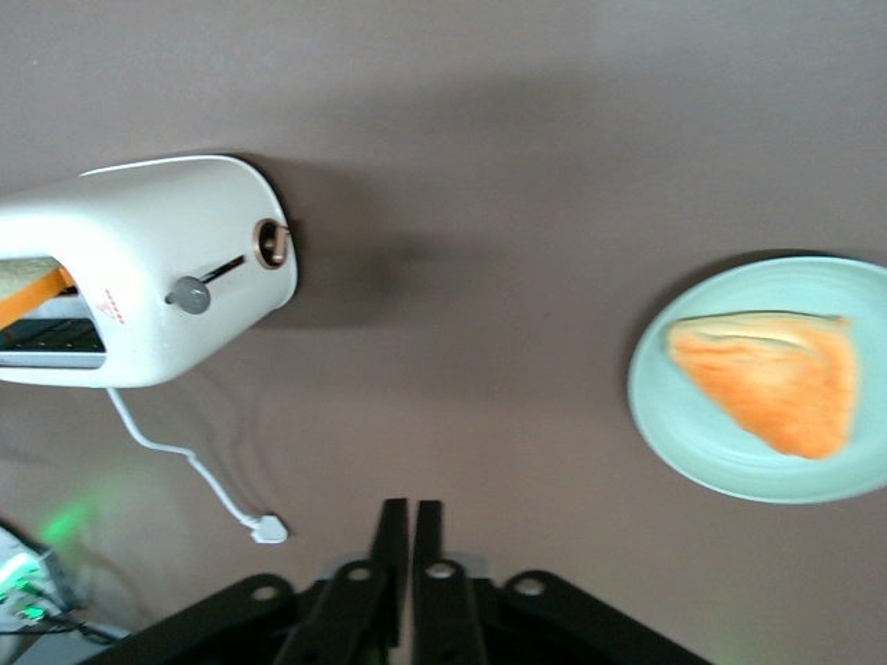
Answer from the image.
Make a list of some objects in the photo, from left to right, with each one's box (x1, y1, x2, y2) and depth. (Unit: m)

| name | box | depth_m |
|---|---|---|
| bread slice | [0, 258, 73, 330] | 0.328 |
| white toaster | [0, 155, 297, 388] | 0.324 |
| light blue plate | [628, 256, 887, 503] | 0.413 |
| bread slice | [667, 312, 858, 459] | 0.338 |

